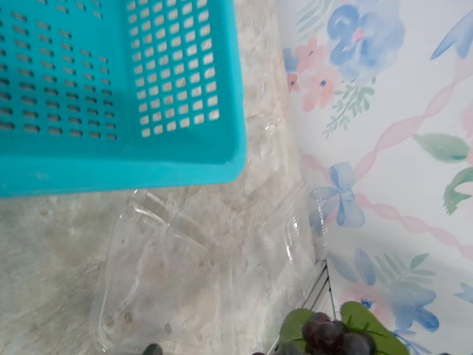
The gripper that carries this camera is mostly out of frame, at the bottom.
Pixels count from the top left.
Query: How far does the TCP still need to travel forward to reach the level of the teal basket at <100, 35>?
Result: 0.204 metres.
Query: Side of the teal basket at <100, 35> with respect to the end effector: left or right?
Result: Left.
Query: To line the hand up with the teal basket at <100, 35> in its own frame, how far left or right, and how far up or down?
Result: Left by 0.105 metres; up by 0.099 metres.
